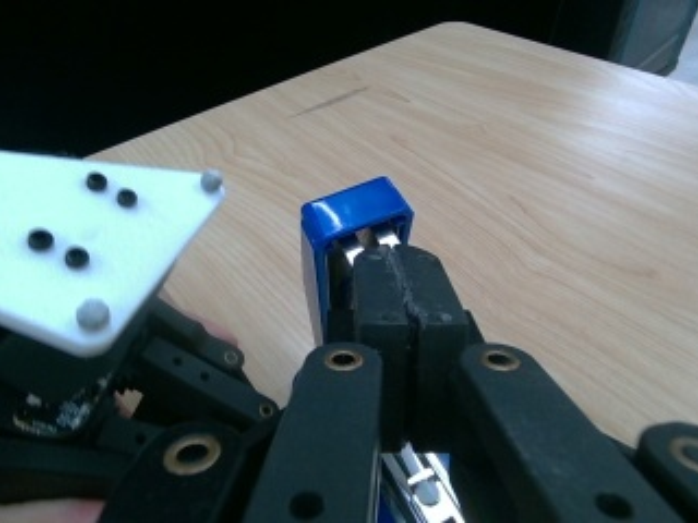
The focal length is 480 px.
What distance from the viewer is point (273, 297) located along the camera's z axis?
26.7 centimetres

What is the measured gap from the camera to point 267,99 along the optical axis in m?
0.45

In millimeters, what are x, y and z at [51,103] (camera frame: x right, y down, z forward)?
(-386, -205, 614)

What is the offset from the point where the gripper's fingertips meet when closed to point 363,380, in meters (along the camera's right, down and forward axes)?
(-0.008, 0.010, -0.047)

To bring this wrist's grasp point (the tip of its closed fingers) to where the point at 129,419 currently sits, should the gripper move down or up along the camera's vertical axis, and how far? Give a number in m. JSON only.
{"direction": "down", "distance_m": 0.037}

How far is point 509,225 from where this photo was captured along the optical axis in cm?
29.5

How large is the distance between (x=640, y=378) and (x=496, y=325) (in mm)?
67

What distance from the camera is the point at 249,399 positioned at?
6.13 inches

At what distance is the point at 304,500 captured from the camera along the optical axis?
49 mm

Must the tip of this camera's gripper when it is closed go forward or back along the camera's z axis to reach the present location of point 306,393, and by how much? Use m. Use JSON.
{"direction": "back", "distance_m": 0.049}

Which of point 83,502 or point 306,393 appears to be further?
point 83,502

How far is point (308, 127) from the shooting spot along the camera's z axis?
40.6 cm

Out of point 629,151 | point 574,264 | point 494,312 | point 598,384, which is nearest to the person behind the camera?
point 598,384

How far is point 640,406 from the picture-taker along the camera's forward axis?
203 mm

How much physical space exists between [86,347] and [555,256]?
254 mm

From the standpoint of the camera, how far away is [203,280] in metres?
0.28

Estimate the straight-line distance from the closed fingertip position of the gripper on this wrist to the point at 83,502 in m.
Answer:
0.10

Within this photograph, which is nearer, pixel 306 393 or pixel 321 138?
pixel 306 393

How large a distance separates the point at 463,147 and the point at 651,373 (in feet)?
0.69

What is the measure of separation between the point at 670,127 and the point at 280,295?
33.0 cm

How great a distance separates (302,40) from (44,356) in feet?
2.65

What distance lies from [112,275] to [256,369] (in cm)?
15.5

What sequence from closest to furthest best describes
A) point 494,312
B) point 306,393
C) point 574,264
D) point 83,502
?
point 306,393 → point 83,502 → point 494,312 → point 574,264

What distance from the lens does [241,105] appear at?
44.6 cm

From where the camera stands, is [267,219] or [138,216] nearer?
[138,216]

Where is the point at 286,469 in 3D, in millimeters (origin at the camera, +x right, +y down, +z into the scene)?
(-7, 22, 51)

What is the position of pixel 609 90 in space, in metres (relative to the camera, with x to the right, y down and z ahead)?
(0.231, -0.152, 0.415)
